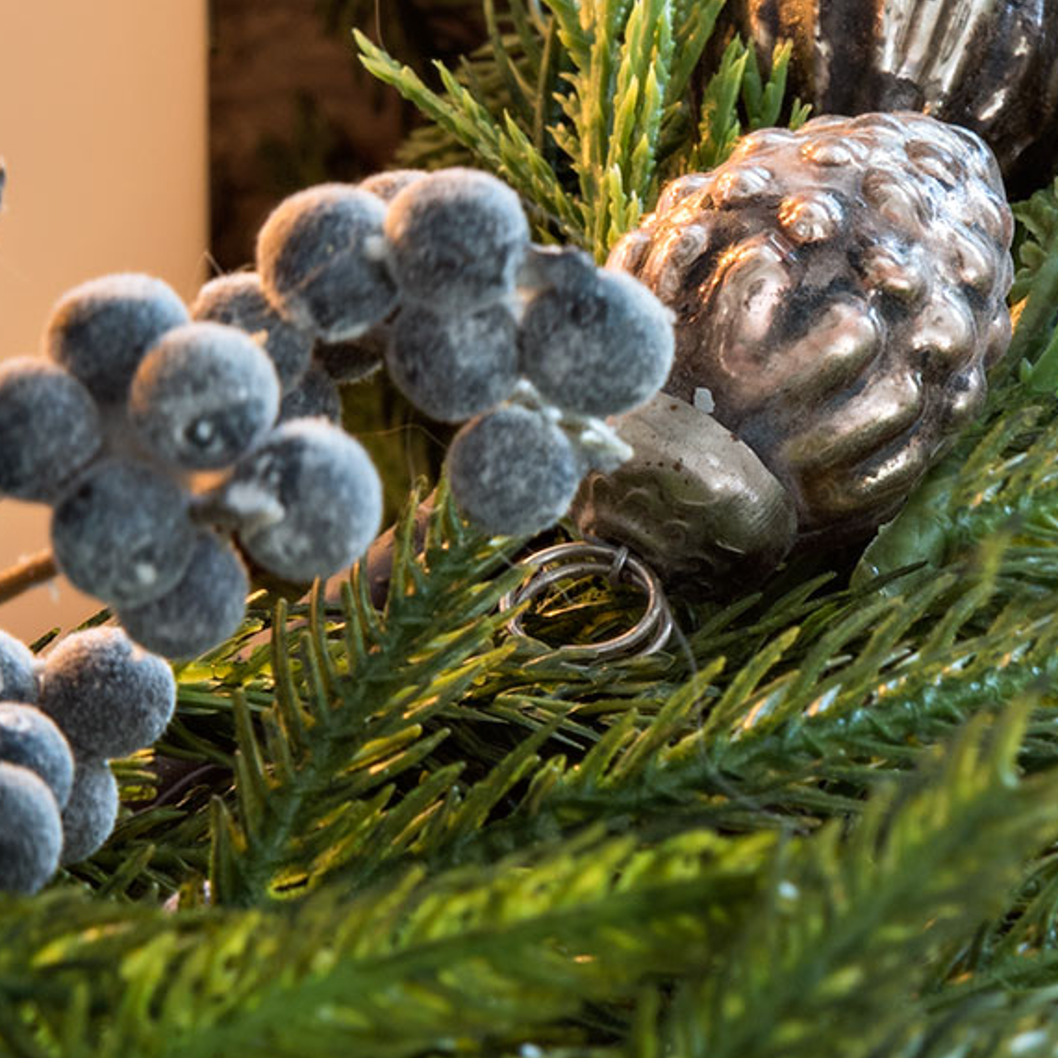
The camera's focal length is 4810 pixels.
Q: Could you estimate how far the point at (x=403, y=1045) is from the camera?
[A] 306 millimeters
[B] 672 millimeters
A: A
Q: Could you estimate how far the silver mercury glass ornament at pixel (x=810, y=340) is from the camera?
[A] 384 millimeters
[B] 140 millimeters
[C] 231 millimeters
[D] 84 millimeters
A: A
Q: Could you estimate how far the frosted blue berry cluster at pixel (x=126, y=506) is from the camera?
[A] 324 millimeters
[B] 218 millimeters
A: A
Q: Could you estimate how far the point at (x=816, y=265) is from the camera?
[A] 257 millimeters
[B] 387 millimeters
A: B
